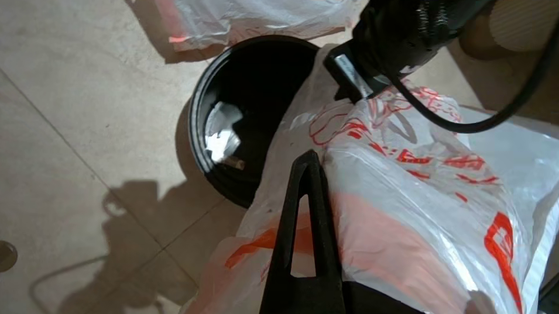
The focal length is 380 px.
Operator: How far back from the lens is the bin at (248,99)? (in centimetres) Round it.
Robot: 78
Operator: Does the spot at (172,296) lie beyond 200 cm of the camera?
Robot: Nope
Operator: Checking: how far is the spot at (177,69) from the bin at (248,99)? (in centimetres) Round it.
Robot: 15
